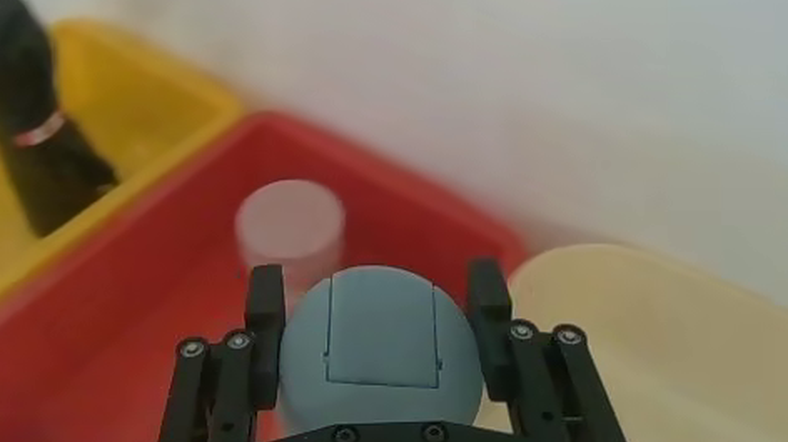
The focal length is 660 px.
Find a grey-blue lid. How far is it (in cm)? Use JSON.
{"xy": [376, 344], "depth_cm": 15.0}
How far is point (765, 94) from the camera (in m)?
0.243
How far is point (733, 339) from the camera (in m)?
0.296
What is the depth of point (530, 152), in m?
0.324
